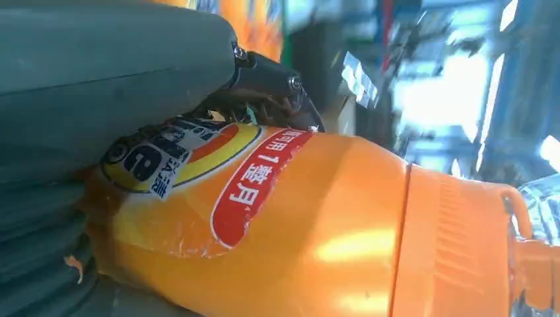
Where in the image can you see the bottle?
(296, 231)

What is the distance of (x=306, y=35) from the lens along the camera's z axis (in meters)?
0.743

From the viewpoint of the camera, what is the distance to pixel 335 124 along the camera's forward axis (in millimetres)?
831
